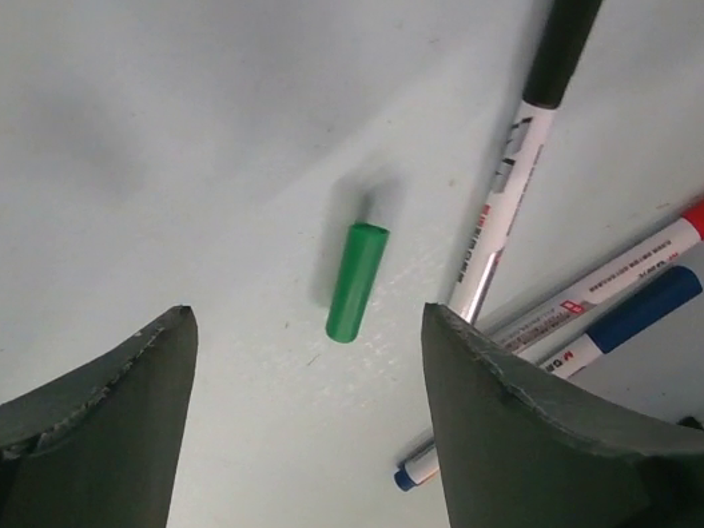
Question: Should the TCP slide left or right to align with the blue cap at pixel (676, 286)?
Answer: Pretty sure it's right.

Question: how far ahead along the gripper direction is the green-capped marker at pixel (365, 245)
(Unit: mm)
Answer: 29 mm forward.

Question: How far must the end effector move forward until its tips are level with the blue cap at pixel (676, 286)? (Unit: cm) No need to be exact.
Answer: Around 4 cm forward.

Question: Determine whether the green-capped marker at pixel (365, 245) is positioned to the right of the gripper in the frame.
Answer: yep

